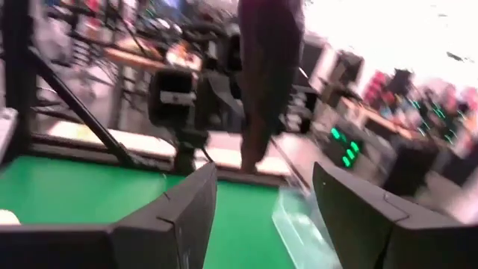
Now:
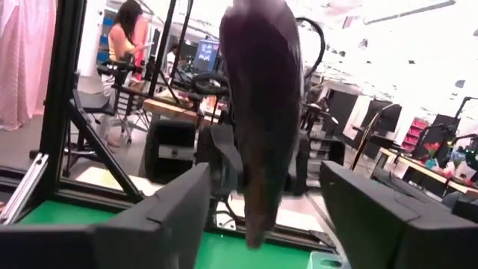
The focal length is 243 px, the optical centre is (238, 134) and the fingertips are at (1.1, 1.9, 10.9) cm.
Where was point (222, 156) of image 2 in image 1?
[221, 103]
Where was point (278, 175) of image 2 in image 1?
[272, 122]
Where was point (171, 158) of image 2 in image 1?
[172, 103]
